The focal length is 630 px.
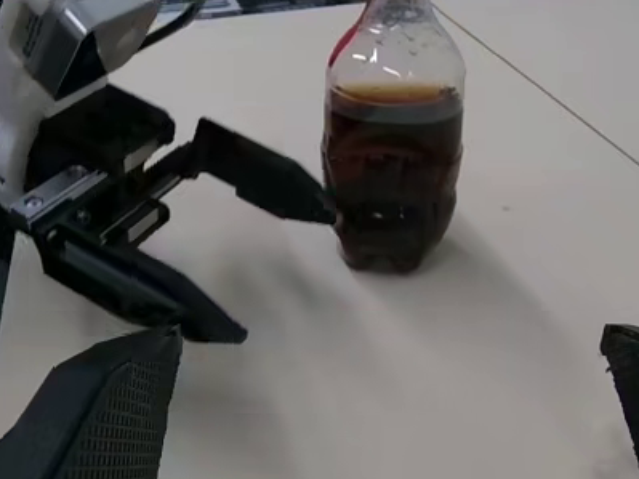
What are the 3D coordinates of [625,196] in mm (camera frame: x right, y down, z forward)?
(188, -26, 383)

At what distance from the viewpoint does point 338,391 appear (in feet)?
0.868

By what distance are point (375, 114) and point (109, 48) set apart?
0.392ft

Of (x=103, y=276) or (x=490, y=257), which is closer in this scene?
(x=103, y=276)

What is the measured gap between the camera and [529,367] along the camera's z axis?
27.5cm

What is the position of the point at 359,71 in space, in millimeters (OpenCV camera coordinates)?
(19, -75, 289)

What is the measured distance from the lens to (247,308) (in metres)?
0.307

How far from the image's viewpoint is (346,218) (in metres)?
0.317

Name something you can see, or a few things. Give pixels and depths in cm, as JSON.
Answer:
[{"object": "dark drink", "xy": [386, 180], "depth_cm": 30.1}]

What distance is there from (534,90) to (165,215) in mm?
352

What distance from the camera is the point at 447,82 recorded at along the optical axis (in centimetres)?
29.2

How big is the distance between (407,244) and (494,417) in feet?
0.329

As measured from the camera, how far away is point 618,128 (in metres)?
0.455

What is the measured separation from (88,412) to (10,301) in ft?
0.911

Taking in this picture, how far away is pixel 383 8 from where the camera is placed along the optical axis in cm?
28.4

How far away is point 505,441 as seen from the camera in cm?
24.3

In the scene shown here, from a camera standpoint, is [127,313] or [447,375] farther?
[447,375]
